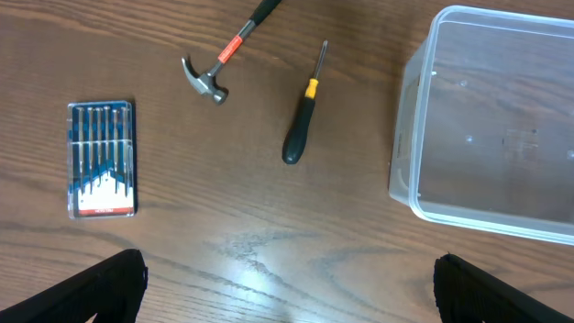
Which of these two is further from the camera: pixel [559, 239], pixel [132, 16]? Pixel [132, 16]
Depth of pixel [297, 95] from the viewer? About 34.7 centimeters
Let me know the depth of pixel [554, 119]. About 33.6 centimeters
Any idea how far pixel [132, 16] is from pixel [554, 119]? About 51.0 centimeters
dist pixel [559, 239] to pixel [339, 134]? About 21.6 centimeters
How far away does pixel [339, 134] sit from the point where this was shot? About 34.3 centimeters
Is it more than 50 centimeters from the camera to pixel [513, 106]? No
What's the 3D distance pixel [297, 95] to pixel [513, 106]? About 25.2 centimeters
